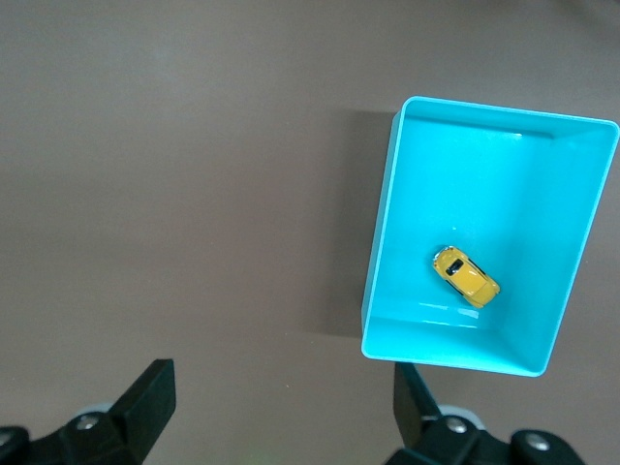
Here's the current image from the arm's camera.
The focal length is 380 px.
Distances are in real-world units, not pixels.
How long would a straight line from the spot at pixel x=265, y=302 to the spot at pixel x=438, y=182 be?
308 millimeters

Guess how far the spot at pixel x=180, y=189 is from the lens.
535 millimeters

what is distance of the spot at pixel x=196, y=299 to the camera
575 millimeters

